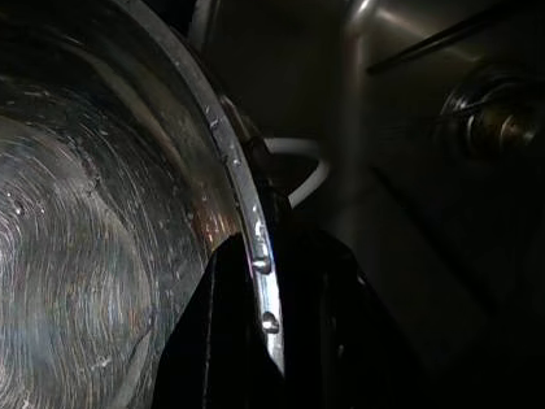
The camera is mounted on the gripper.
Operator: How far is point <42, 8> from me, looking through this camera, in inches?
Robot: Its depth is about 4.6in.
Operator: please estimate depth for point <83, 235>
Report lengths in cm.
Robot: It's 14.1cm away.
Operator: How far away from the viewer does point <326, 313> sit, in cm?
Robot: Estimated at 7.6cm.
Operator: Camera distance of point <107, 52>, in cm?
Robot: The camera is 11.9cm from point <107, 52>.
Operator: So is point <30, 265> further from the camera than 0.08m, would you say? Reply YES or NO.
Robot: YES
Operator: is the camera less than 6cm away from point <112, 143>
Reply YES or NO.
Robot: NO
